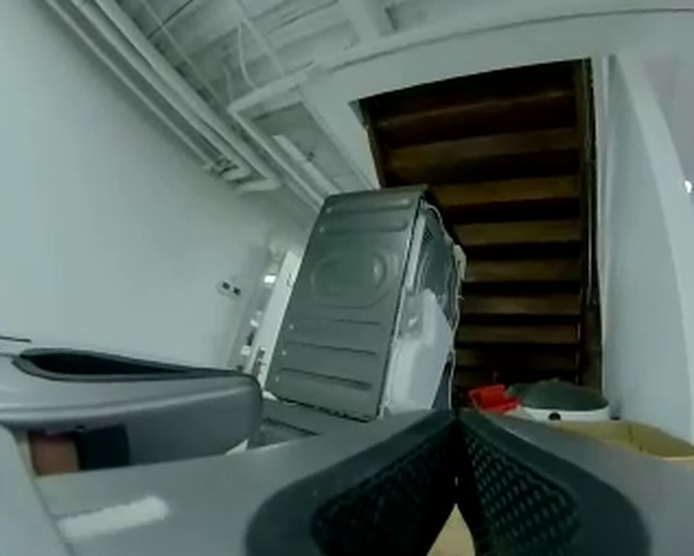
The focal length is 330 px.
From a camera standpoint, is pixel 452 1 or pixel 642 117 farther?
pixel 452 1

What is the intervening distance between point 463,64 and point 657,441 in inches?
61.85

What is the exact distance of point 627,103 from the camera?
85.2 cm

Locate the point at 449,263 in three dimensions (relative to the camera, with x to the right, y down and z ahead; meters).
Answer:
(0.422, -0.058, 1.339)

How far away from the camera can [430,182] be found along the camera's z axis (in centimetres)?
192.8

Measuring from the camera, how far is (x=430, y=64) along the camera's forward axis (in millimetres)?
1308

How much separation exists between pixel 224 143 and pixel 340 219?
138.7cm

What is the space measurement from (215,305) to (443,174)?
1.915 m

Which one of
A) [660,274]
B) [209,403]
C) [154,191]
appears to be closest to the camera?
[209,403]

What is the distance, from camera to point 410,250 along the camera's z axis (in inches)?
43.39

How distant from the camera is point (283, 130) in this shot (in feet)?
7.338

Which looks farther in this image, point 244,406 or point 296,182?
point 296,182

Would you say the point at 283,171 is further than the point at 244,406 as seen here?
Yes

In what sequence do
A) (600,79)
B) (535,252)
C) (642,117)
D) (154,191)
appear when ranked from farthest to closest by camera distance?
(154,191) → (535,252) → (600,79) → (642,117)

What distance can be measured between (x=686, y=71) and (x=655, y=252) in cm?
336.2

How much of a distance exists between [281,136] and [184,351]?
5.272ft

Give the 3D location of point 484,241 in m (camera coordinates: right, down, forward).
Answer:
(0.799, -0.212, 1.828)

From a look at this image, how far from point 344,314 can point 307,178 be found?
1.559 meters

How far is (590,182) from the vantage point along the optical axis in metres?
1.355

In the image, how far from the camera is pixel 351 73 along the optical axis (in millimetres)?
1502

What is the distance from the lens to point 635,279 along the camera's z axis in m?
0.939

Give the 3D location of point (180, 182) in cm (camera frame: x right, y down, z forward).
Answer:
(-120.9, -64.4, 236.6)

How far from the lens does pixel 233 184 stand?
8.668ft
